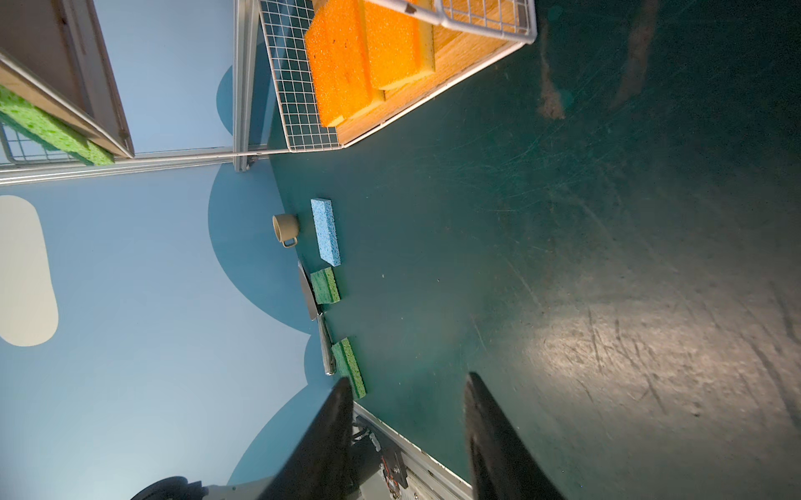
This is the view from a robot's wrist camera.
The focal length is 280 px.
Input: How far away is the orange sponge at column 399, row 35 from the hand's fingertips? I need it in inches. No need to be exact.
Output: Measured from the fingertips, the orange sponge at column 399, row 35 is 10 inches away.
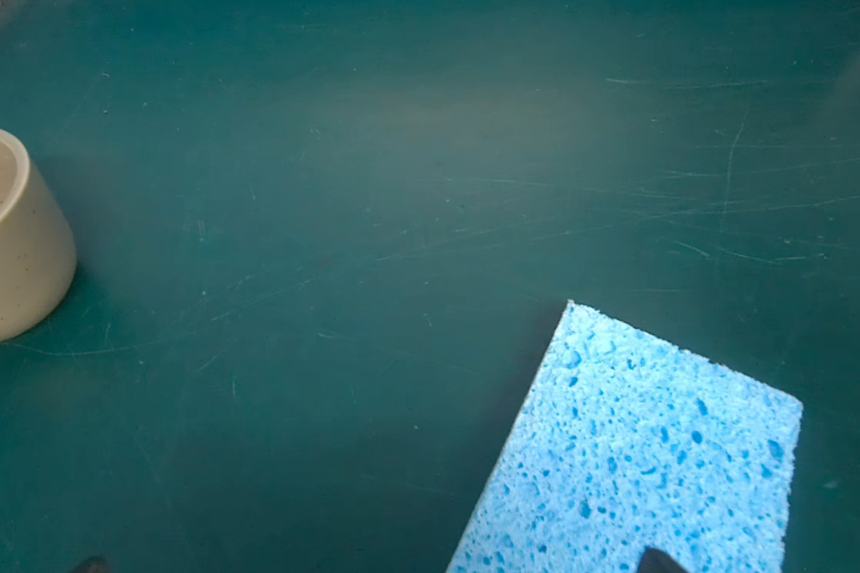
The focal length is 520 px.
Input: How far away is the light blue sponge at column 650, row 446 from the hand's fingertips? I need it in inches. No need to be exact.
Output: Measured from the fingertips, the light blue sponge at column 650, row 446 is 4 inches away.
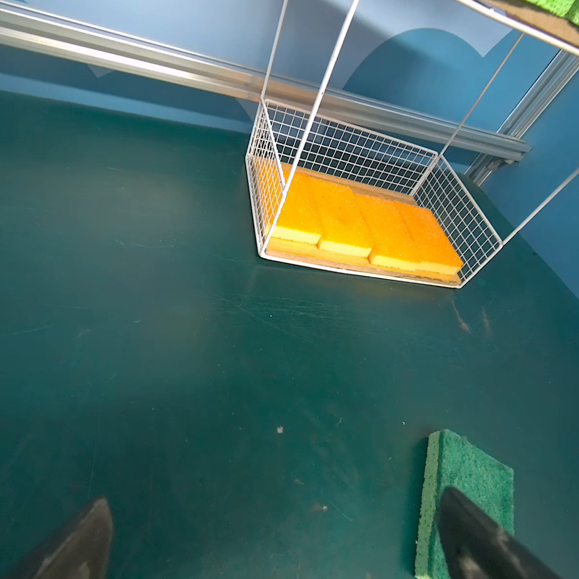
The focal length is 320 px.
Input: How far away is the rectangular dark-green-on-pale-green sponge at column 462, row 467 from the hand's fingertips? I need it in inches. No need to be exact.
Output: Measured from the fingertips, the rectangular dark-green-on-pale-green sponge at column 462, row 467 is 10 inches away.
